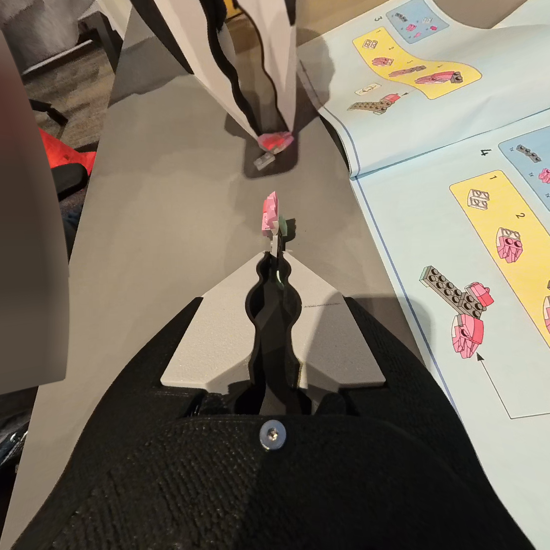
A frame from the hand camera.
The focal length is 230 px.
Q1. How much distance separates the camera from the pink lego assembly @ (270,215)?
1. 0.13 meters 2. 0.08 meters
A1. 1

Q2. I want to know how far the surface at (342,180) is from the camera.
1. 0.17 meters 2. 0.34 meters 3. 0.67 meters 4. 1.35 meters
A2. 1

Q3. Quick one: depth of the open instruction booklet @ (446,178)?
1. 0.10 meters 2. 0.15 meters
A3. 2

